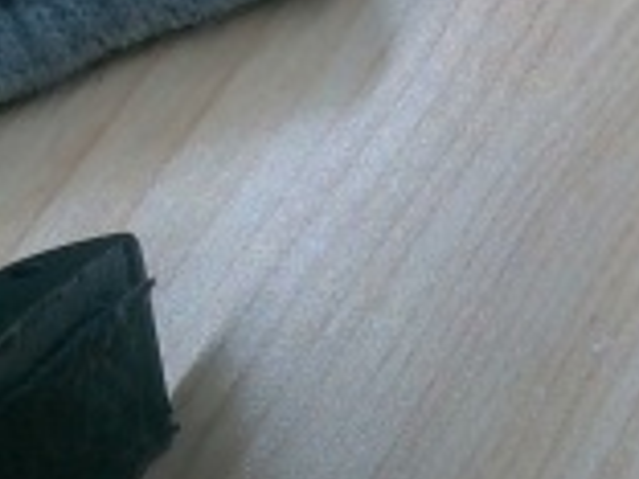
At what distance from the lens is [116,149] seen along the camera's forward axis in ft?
0.381

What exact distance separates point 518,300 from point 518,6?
42 mm

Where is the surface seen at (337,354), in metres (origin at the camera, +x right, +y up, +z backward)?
(0.002, -0.012, -0.098)

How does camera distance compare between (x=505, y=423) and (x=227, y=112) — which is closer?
(x=505, y=423)

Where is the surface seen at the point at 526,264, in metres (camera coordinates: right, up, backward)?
(0.023, -0.003, -0.098)

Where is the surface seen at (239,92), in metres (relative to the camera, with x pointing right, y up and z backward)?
(-0.009, 0.018, -0.116)

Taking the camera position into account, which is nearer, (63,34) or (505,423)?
(505,423)

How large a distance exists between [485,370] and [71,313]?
4.1cm

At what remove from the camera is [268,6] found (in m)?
0.122

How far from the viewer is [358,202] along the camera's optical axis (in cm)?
10.6

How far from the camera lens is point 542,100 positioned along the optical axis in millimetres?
107

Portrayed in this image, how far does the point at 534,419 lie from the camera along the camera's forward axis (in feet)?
0.294

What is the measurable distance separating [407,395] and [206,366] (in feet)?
0.072

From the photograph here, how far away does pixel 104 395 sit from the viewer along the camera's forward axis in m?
0.076

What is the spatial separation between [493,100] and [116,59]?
0.048m

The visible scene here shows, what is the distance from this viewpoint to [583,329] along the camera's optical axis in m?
0.093

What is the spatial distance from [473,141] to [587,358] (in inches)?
1.20

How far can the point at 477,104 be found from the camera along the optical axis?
0.357 ft

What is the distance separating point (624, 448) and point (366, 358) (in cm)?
2.9

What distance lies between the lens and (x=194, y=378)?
0.100 meters
